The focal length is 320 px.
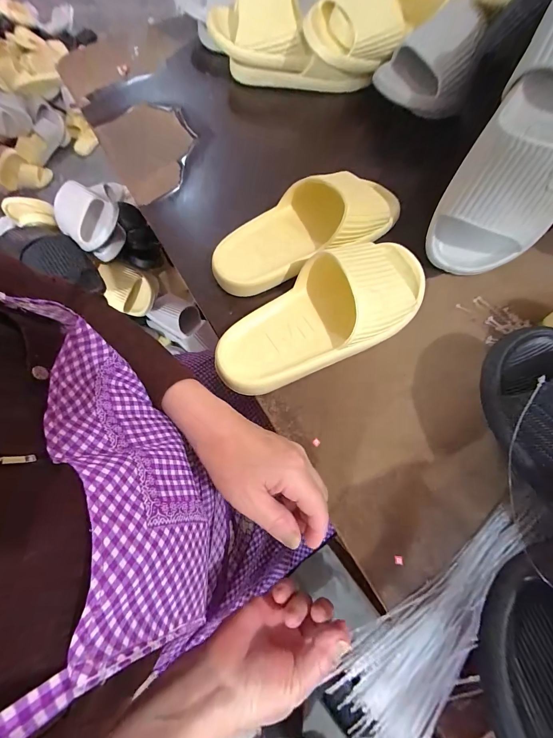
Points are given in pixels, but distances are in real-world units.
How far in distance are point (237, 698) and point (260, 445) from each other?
6.94 inches

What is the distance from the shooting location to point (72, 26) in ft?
5.980

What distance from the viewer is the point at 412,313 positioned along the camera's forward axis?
341mm

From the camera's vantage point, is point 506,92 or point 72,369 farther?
point 506,92

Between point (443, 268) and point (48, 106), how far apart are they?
2.038 meters

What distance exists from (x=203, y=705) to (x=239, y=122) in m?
0.672

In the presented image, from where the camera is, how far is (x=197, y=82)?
0.508 meters

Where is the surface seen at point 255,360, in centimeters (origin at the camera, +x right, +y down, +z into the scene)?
(-2.1, -0.8, 32.5)

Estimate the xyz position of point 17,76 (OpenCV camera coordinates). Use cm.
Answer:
(-113.8, -128.7, 140.2)

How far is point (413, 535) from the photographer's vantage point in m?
0.283

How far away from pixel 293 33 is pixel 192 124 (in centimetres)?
18.2

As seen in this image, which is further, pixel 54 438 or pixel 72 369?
pixel 72 369

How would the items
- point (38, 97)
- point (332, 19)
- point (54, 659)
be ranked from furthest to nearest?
point (38, 97), point (332, 19), point (54, 659)

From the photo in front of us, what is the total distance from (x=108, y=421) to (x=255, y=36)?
0.554 m

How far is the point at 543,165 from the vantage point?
0.925ft

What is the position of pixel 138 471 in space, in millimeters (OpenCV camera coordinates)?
(-82, 61, 190)

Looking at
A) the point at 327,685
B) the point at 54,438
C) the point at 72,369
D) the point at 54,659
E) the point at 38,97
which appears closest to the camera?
the point at 54,659

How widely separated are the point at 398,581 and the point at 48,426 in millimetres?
292

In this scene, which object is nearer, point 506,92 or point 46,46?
point 506,92

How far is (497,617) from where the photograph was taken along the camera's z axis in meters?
0.174

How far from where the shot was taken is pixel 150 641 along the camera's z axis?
0.165 meters

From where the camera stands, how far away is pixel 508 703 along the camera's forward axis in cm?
15.4

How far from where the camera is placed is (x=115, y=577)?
0.487 ft
